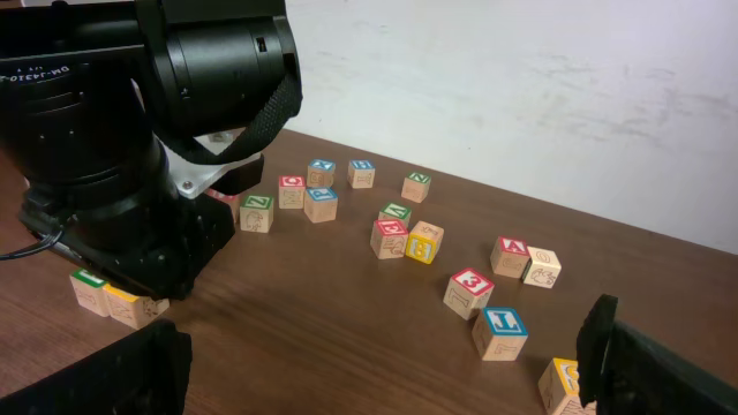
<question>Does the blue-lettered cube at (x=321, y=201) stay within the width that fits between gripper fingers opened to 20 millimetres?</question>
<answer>nope</answer>
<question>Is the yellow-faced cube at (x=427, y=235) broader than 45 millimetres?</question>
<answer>nope</answer>
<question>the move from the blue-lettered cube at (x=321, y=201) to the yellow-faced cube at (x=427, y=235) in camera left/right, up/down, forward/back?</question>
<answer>right 117 millimetres / down 37 millimetres / back 34 millimetres</answer>
